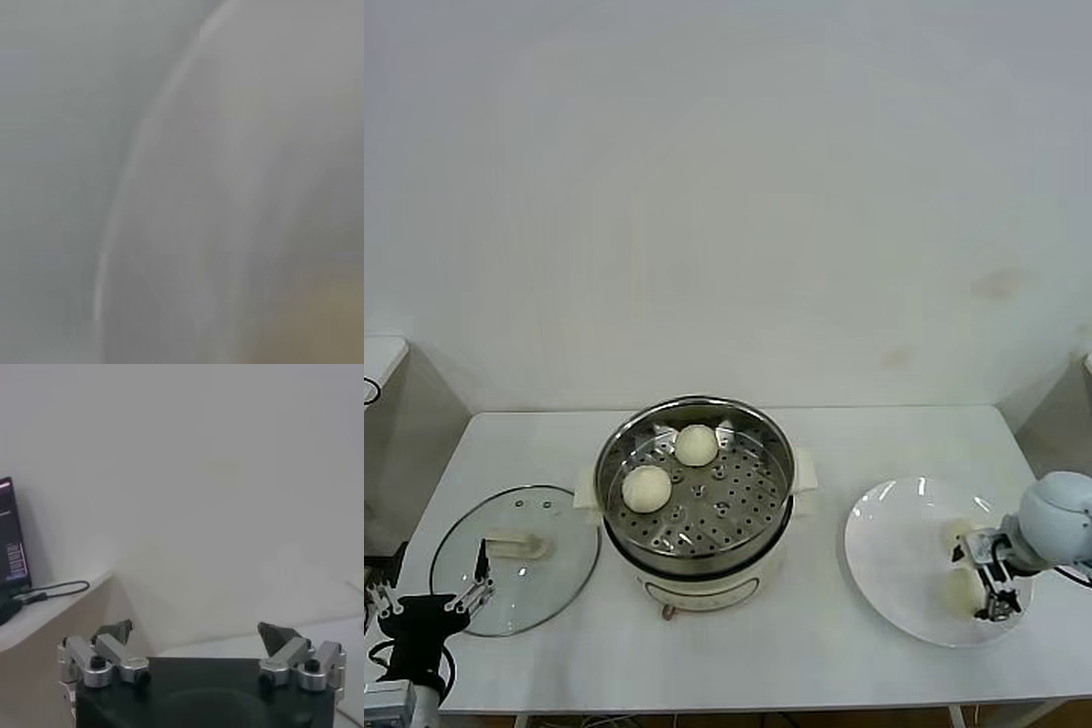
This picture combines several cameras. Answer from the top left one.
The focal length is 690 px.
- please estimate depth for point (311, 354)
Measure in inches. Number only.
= 9.4
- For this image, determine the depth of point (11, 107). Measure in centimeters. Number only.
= 24.7
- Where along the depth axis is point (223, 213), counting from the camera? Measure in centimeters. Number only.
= 23.1
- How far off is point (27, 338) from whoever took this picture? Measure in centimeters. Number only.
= 24.7
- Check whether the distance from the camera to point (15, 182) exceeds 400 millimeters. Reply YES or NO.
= NO
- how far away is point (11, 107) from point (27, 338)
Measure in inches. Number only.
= 3.1
